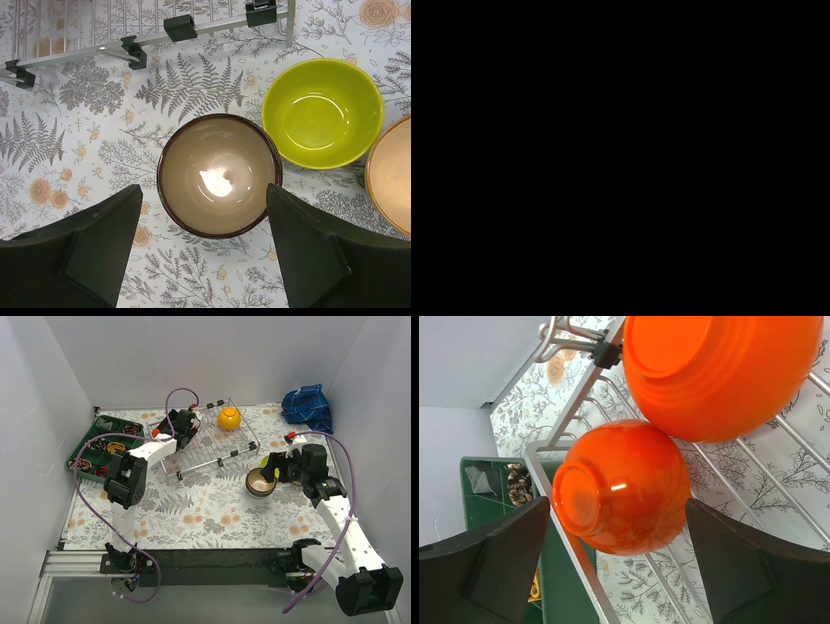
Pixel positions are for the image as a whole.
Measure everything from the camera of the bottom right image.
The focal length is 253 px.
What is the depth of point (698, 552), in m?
0.127
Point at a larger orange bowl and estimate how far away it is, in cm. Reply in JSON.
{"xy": [721, 374], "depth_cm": 11.2}
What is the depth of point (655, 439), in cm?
16.9
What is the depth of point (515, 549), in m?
0.103
